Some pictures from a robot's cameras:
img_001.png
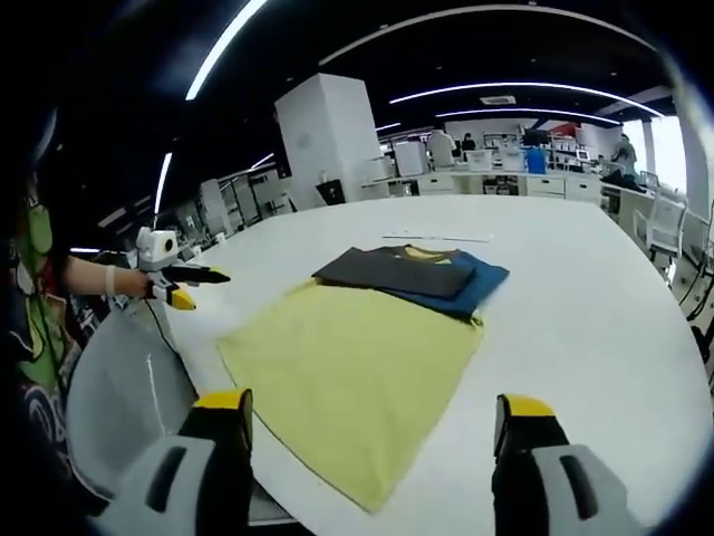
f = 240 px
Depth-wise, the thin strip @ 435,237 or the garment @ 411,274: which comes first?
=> The garment, by the look of it.
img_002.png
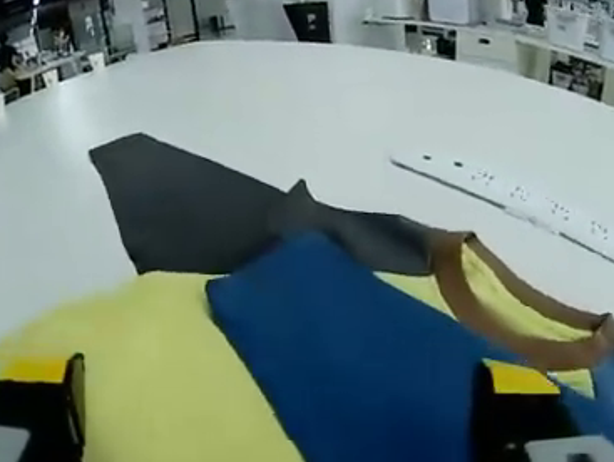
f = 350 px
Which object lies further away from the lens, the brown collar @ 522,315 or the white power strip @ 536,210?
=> The white power strip is the farther one.
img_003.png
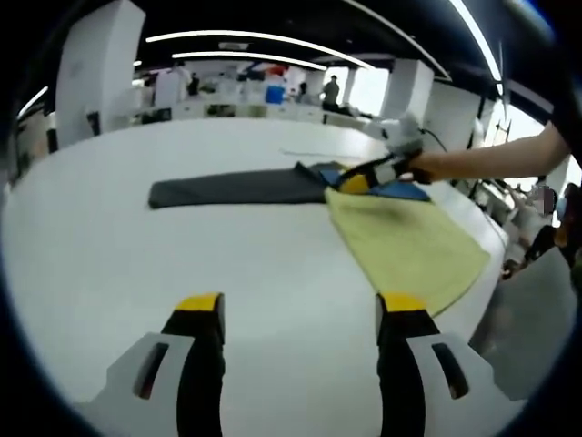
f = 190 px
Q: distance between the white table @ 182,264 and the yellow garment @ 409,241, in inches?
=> Roughly 12.9 inches in a straight line.
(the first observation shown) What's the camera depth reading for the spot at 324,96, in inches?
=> I'd estimate 91.1 inches.
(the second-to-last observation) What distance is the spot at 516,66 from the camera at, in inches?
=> Close to 65.5 inches.
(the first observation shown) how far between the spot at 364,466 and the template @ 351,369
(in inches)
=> Just about 4.6 inches.
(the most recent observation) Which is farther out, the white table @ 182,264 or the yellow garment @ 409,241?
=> Looks like the yellow garment.
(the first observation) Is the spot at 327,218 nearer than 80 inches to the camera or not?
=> yes
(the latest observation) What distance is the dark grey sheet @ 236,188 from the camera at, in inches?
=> That's 12.6 inches.
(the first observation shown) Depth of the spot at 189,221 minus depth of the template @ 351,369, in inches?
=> Close to 169.5 inches.
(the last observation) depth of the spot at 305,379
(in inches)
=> 4.4 inches from the camera.
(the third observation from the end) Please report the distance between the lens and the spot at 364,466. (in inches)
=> Around 5.8 inches.
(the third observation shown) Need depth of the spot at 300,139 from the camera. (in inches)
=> Close to 27.0 inches.
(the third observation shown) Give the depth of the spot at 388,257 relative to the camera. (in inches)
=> The depth is 9.7 inches.
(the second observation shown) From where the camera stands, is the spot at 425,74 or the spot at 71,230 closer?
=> The spot at 71,230 is the nearer one.
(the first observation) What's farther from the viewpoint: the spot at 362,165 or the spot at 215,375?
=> It would be the spot at 362,165.
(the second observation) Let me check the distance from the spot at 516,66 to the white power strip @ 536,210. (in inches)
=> Best guess: 78.2 inches.
